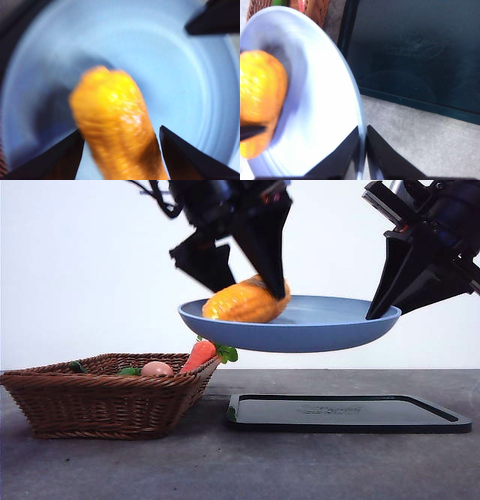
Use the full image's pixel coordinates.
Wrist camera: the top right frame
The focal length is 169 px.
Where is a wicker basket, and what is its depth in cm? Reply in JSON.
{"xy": [314, 10], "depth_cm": 26.9}
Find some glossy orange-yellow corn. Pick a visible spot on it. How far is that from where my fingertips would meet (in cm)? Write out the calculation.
Where the fingertips would meet: pixel (364, 129), depth: about 12.3 cm
Glossy orange-yellow corn: pixel (259, 93), depth: about 14.8 cm
Ahead = object depth - fingertip depth = 14.8 - 12.3 = 2.5 cm
Right of the fingertips: about -9.1 cm
Down from the fingertips: about -2.6 cm
Distance = sqrt(ahead^2 + right^2 + down^2) = sqrt(2.5^2 + (-9.1)^2 + (-2.6)^2) = 9.8 cm
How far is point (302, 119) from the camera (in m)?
0.166
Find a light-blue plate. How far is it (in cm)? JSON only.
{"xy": [322, 112], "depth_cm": 14.9}
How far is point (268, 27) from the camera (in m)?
0.153
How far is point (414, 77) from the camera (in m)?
0.218
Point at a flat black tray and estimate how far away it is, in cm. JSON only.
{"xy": [420, 52], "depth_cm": 21.6}
